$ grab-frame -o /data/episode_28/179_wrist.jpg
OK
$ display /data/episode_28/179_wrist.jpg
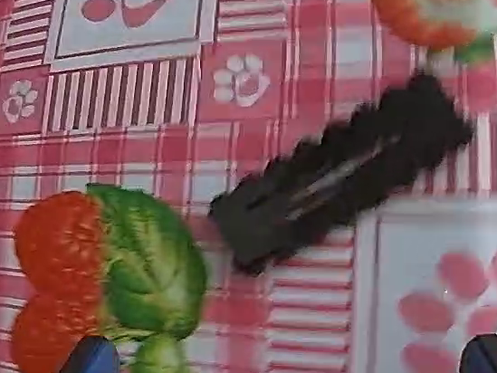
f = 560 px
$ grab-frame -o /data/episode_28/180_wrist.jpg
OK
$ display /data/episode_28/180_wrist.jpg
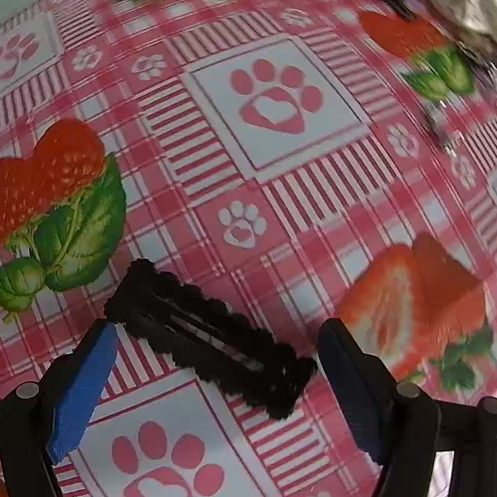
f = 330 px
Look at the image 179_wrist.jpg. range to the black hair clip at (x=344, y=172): 16.3 cm
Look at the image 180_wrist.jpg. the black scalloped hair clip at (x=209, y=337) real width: 2.8 cm
